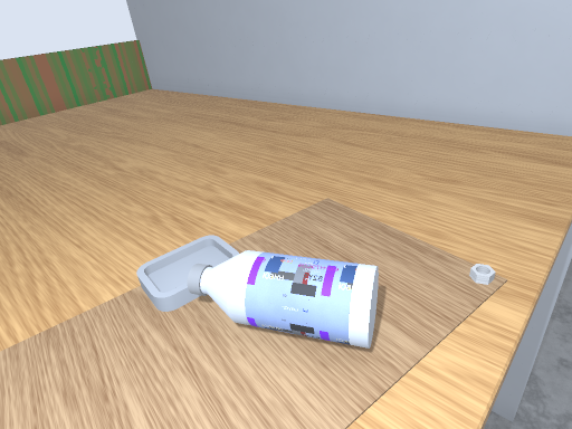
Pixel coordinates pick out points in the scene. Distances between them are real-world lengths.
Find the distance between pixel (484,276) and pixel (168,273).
33.4 cm
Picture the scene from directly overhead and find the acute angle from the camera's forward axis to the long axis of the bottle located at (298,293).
68 degrees
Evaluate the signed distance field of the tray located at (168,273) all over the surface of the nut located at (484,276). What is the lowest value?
24.3 cm
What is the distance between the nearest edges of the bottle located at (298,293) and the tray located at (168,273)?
0.9 cm
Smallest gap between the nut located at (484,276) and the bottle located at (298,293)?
10.7 cm
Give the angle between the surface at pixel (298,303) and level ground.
58 degrees
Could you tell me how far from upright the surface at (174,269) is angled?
89 degrees
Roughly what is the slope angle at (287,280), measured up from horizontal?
30 degrees
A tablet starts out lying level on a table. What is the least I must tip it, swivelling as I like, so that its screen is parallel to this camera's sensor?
60 degrees
